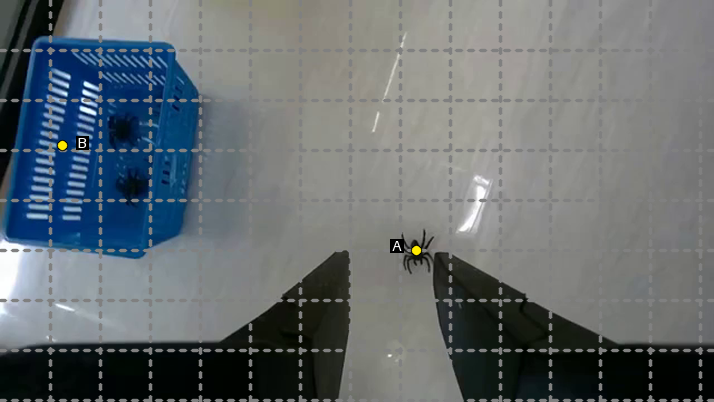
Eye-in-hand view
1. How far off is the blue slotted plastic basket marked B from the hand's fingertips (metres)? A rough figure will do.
0.31 meters
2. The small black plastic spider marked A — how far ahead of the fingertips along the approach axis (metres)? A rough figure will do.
0.15 meters
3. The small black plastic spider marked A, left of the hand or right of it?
right
